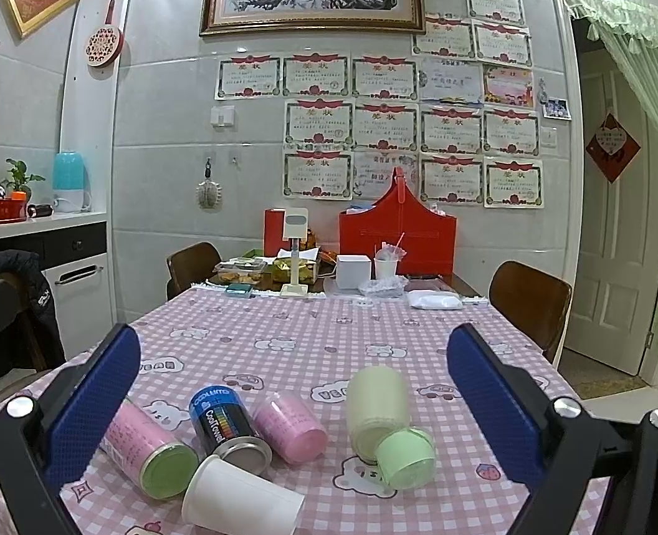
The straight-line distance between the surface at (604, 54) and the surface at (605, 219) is one hundred seven centimetres.
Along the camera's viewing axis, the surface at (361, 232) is one hundred thirty-three centimetres out.
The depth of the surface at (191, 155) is one hundred fifty-three centimetres.
